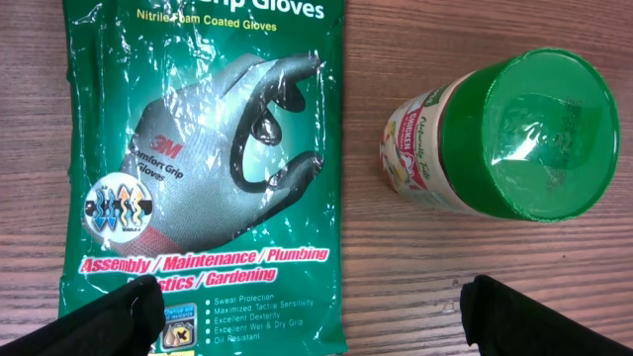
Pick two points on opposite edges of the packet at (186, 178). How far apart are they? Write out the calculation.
Actual size: about 12.8 cm
Edges: (70, 178), (339, 178)
Size in the image = 339 - 70 = 269 px
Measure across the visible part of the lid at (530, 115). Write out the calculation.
Actual size: about 6.2 cm
Edges: (530, 51), (530, 220)
Size in the image = 220 - 51 = 169 px
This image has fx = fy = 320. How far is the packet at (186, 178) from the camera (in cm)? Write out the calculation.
Depth = focal length * actual size / size in the image = 320 * 12.8 / 269 = 15.2 cm
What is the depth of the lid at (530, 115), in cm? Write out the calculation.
Depth = focal length * actual size / size in the image = 320 * 6.2 / 169 = 11.7 cm
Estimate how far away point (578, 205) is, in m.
0.122
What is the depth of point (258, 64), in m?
0.159
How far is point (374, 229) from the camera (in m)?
0.193
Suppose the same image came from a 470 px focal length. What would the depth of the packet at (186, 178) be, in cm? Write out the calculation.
Depth = focal length * actual size / size in the image = 470 * 12.8 / 269 = 22.4 cm
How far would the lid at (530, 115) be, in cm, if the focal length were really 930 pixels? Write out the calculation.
Depth = focal length * actual size / size in the image = 930 * 6.2 / 169 = 34.1 cm
